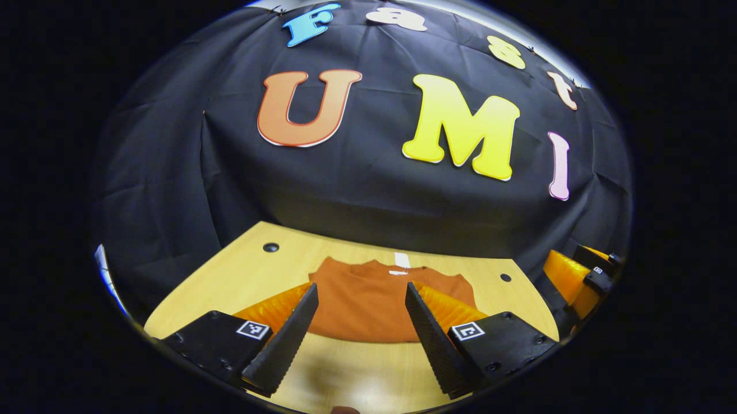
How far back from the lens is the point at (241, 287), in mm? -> 333 mm.
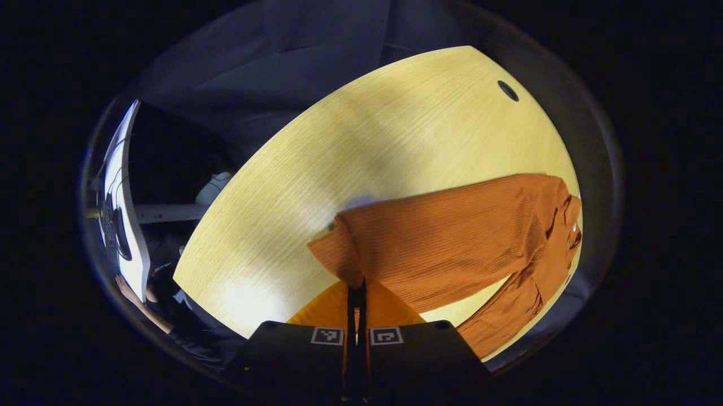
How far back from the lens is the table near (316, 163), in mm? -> 146 mm.
